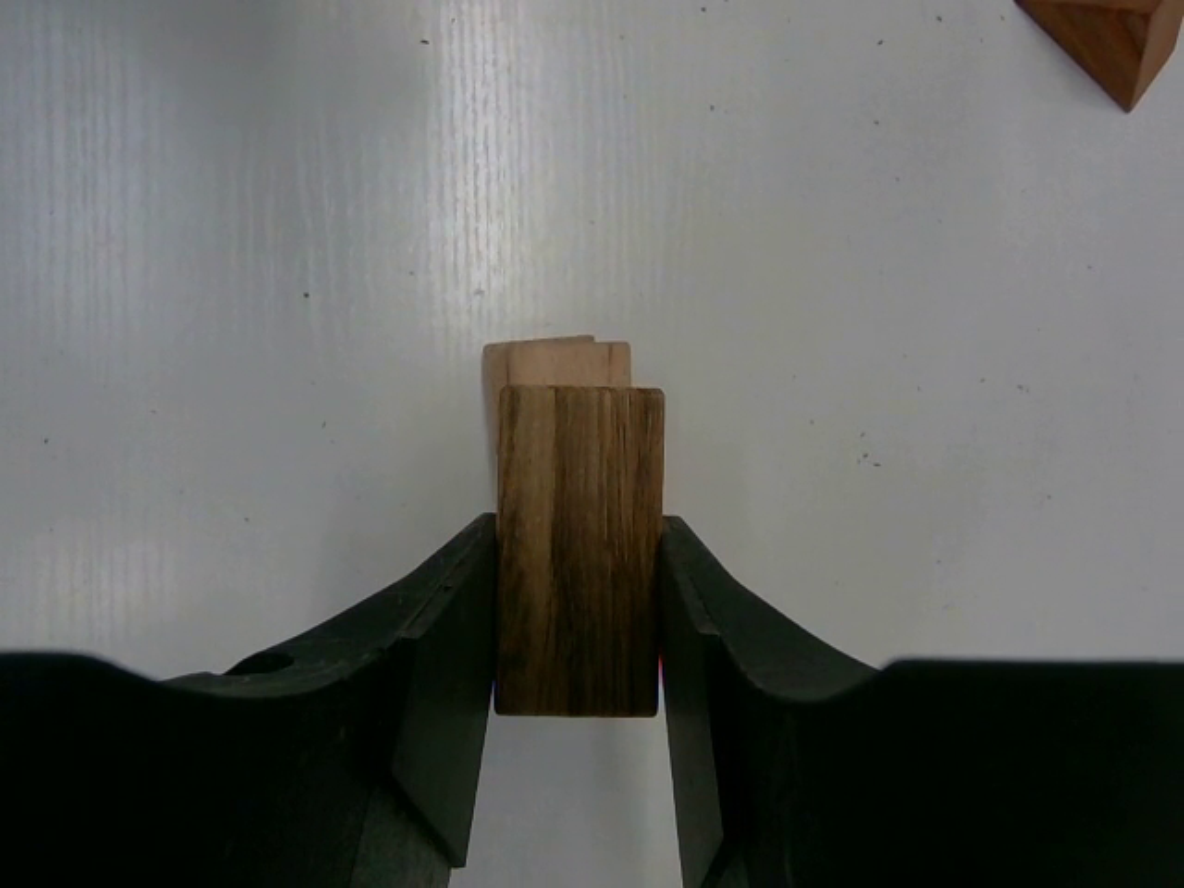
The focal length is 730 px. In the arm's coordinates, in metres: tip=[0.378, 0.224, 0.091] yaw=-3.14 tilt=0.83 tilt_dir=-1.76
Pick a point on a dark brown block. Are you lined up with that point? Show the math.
Dark brown block: pixel (578, 448)
Where the gripper would land if lowered straight down: (579, 532)
Error right in the picture: about -0.004 m
Error up in the picture: about 0.019 m
Picture right, in the arm's axes = (cos(yaw), sin(yaw)) = (cos(-3.14), sin(-3.14)) = (-1.000, -0.002)
Picture up, in the arm's axes = (-sin(yaw), cos(yaw)) = (0.002, -1.000)
Move = error right * picture right + error up * picture up = -0.004 * (-1.000, -0.002) + 0.019 * (0.002, -1.000) = (0.004, -0.019) m
Target = tip + move = (0.378, 0.224) + (0.004, -0.019) = (0.382, 0.205) m
Distance to move = sqrt(0.004^2 + (-0.019)^2) = 0.019 m
Lined up (within 0.02 m)? 0.019 < 0.02, so yes
